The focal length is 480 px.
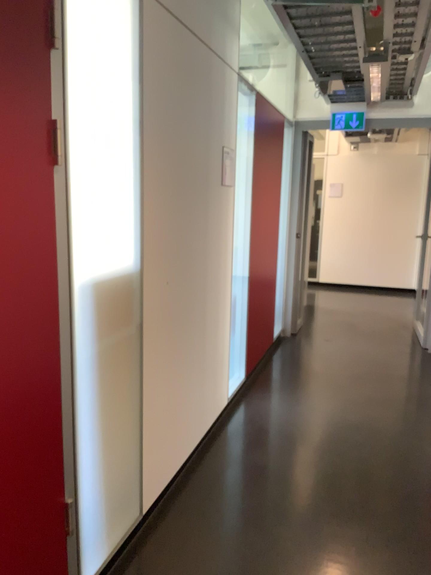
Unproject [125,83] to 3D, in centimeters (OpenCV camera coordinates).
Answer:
(-32, -71, 170)

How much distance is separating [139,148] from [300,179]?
11.3 feet

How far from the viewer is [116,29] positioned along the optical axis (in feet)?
5.24

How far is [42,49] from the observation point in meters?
1.24

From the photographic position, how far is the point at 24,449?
1312 millimetres

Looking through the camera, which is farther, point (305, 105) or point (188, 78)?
point (305, 105)

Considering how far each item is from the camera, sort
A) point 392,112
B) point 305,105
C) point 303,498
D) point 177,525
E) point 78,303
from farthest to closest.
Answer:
point 305,105, point 392,112, point 303,498, point 177,525, point 78,303

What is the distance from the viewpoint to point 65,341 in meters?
1.45

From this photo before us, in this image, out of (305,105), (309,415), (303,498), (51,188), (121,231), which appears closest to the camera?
(51,188)

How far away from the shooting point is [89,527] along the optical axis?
167cm

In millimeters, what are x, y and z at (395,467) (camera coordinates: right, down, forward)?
(972, 986, 2627)

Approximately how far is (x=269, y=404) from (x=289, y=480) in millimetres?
933

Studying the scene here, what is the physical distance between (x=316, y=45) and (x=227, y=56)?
1.75ft

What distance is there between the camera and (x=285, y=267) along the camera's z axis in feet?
16.0

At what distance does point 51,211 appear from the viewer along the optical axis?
1.34 metres

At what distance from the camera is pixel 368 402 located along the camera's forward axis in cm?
346

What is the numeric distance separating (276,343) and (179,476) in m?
2.54

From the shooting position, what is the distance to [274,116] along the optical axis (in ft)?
12.3

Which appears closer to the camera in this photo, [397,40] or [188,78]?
[188,78]

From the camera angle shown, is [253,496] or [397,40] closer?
[253,496]

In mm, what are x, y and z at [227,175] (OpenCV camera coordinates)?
(62, -663, 2896)

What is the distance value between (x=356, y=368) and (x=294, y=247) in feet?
4.76

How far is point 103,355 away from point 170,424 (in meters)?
0.77
